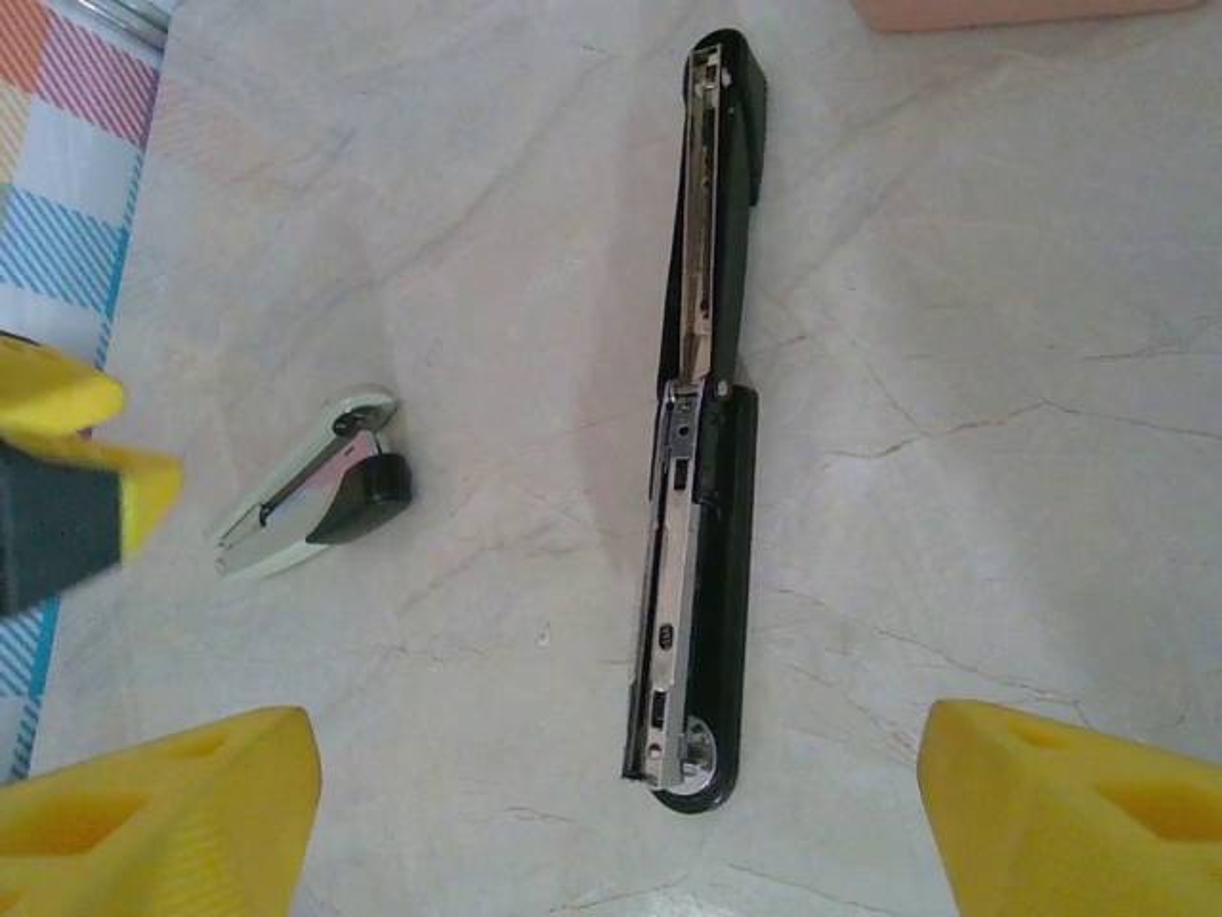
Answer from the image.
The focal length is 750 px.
The estimated width of the stapler at pixel <684, 698> is four centimetres.
Tip to tip, the stapler at pixel <684, 698> measures about twenty-eight centimetres.
The z-distance from the camera to the stapler at pixel <684, 698> is twenty-five centimetres.
